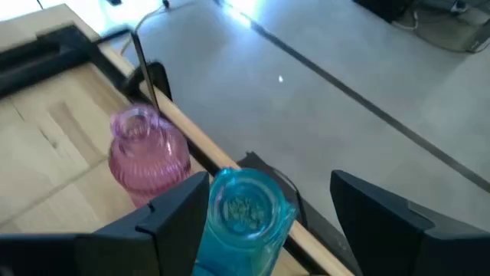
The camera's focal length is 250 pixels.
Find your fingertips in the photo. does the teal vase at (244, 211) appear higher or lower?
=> lower
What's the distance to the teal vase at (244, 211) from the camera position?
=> 14.3 cm
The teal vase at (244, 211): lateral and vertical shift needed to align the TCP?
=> 1.4 cm to the left / 3.4 cm down
